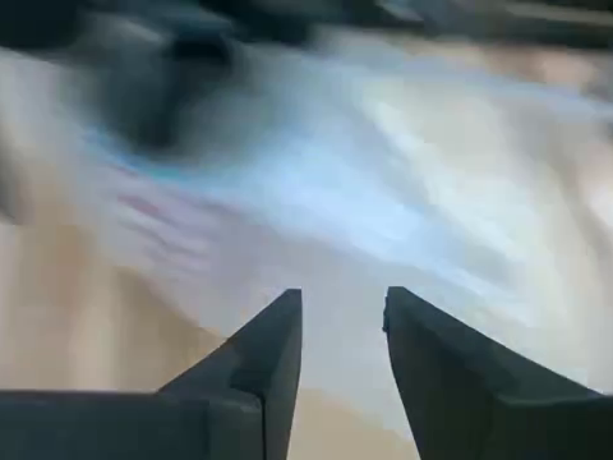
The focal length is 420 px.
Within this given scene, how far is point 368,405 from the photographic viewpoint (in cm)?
23.8

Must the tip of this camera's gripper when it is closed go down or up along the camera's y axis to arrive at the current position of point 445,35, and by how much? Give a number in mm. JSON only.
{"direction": "up", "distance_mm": 190}

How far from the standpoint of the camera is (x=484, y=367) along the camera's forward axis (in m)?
0.064

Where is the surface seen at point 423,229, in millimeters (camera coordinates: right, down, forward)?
(74, 0, 263)

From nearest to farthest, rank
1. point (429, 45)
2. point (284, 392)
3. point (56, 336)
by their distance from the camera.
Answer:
point (284, 392), point (56, 336), point (429, 45)

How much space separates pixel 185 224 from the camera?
0.828 feet

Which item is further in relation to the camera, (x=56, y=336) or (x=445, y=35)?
(x=445, y=35)

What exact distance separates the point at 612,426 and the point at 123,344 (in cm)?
22.7

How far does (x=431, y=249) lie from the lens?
0.850 ft

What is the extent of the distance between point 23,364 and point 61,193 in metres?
0.098

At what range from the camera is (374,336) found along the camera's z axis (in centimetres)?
24.5

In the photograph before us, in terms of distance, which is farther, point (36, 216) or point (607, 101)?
point (607, 101)

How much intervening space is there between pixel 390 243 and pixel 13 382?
215mm

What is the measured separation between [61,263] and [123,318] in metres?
0.047

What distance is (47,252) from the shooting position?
23.1cm

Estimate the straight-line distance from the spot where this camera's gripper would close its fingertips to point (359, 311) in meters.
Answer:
0.141

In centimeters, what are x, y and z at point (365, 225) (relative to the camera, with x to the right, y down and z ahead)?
(3.7, -0.3, 25.8)

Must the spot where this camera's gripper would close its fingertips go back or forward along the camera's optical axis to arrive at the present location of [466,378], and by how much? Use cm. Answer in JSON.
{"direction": "back", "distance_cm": 4.5}

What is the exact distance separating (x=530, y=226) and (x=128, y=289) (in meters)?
0.260

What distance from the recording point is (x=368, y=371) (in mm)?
244

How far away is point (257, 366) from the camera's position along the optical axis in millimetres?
64

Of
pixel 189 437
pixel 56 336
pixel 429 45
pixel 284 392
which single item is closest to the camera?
pixel 189 437

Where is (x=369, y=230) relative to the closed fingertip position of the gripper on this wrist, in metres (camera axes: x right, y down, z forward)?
(0.029, -0.019, 0.148)

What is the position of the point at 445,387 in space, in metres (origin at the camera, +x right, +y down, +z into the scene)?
(0.024, 0.027, 0.071)

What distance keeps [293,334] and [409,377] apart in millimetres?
28

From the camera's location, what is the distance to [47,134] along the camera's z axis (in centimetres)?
25.5

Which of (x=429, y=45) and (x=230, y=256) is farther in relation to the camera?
(x=429, y=45)
